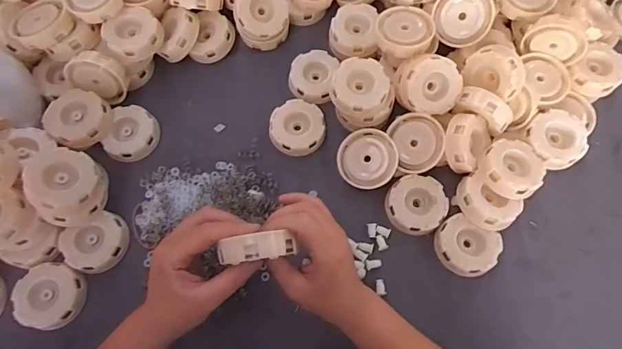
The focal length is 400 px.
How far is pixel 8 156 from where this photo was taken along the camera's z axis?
0.399m

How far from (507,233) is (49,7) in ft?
1.945

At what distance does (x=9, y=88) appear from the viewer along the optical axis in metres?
0.477

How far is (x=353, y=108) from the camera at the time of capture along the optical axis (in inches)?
17.55

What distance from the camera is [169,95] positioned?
51.3 cm

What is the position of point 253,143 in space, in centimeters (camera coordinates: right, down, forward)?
(-6.9, -3.8, 48.9)

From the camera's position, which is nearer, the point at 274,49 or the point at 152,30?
the point at 152,30

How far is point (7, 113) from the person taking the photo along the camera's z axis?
1.568ft

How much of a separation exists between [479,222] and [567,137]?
142mm

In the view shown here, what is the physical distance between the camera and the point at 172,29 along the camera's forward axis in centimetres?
50.6

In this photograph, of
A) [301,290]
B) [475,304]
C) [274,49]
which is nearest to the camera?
[301,290]

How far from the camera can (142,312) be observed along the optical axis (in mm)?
342

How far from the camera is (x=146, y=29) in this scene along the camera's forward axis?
47.1 cm

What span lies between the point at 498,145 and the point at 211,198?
322mm

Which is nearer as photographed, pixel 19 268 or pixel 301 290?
pixel 301 290

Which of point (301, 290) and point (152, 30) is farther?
point (152, 30)

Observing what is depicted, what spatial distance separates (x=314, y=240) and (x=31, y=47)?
40.2 centimetres

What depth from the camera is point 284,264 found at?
0.336 metres

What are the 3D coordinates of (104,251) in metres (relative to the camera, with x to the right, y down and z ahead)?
(-0.221, 0.082, 0.434)

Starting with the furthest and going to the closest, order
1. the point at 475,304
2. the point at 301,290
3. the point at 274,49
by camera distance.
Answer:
the point at 274,49, the point at 475,304, the point at 301,290

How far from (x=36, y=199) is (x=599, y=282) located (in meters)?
0.594

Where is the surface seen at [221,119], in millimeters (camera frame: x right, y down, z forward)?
(-111, -68, 503)

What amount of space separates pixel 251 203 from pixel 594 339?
38.8 cm
